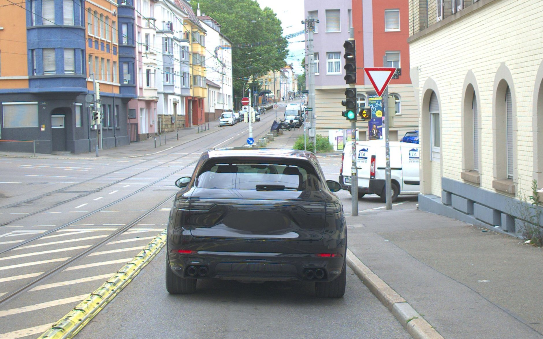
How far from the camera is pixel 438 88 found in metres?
23.9

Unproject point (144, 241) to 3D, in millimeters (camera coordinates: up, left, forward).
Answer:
(-1287, 2295, 17897)

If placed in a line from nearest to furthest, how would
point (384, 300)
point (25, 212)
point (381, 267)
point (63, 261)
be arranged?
1. point (384, 300)
2. point (381, 267)
3. point (63, 261)
4. point (25, 212)

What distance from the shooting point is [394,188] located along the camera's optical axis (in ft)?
90.9

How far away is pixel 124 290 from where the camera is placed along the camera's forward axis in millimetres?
11241

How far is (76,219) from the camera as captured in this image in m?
23.1

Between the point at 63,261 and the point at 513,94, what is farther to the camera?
the point at 513,94

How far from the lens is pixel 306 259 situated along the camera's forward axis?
32.4ft

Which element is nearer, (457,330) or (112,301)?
(457,330)

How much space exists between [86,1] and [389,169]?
3969 centimetres

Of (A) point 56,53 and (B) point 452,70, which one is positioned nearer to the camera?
(B) point 452,70

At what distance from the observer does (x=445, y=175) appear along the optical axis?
24244 millimetres

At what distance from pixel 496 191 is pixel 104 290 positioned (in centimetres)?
910

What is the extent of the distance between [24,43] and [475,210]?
52018 millimetres

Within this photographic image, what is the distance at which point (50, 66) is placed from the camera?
2587 inches

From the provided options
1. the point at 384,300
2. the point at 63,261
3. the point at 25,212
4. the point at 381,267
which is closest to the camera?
the point at 384,300

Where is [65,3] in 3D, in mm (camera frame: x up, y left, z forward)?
(10921, 13598, 65463)

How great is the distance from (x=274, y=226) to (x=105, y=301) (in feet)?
6.26

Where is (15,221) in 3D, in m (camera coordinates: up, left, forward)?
(-1.21, 5.96, 23.00)

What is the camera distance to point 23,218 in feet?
78.8

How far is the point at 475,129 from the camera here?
20053 millimetres

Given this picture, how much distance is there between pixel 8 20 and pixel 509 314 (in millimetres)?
62473

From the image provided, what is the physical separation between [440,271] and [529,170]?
3839 millimetres
